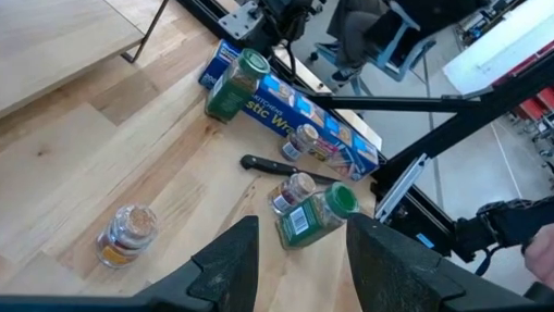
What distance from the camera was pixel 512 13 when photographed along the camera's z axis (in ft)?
14.302

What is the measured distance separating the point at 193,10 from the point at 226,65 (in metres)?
0.197

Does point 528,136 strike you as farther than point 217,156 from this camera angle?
Yes

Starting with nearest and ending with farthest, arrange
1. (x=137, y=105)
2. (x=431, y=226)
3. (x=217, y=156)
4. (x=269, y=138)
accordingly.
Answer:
(x=137, y=105), (x=217, y=156), (x=269, y=138), (x=431, y=226)

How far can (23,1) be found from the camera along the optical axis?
1.191ft

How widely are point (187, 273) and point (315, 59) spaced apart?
290.7 cm

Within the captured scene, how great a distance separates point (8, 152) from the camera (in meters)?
0.311

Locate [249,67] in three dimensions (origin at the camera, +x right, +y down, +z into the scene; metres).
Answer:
(-0.036, -0.114, 0.462)

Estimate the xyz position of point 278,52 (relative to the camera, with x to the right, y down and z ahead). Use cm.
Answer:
(0.2, -21.3, 73.5)

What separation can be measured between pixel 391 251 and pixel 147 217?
0.856 ft

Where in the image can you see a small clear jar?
[128, 235]

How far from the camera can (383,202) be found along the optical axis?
0.672 m

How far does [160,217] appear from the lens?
373 mm

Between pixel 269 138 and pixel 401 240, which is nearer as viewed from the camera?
pixel 401 240

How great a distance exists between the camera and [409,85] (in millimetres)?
4013

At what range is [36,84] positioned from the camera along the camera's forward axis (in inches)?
12.57

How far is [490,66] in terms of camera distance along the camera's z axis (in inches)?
178.97

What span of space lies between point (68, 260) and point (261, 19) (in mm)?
505
